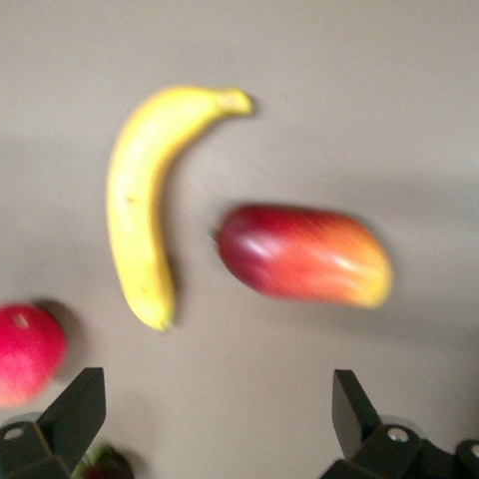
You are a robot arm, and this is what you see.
**Question:** Which way, up or down in the image, would the apple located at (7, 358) have to slide to end up at the banana? Format: JSON
**Answer:** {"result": "up"}

**Question:** Which side of the apple is the banana on in the image, left or right? Format: JSON
**Answer:** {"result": "right"}

